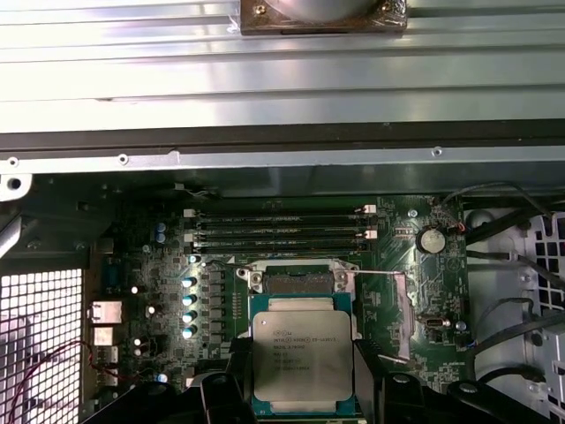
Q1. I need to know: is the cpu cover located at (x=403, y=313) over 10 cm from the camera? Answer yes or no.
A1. Yes

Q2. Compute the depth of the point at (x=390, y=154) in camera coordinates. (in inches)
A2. 6.0

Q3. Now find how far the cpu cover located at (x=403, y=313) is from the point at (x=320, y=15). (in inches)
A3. 10.5

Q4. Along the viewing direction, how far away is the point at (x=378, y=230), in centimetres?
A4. 29.7

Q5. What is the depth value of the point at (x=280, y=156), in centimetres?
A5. 15.3

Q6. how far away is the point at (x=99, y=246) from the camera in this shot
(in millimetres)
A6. 275

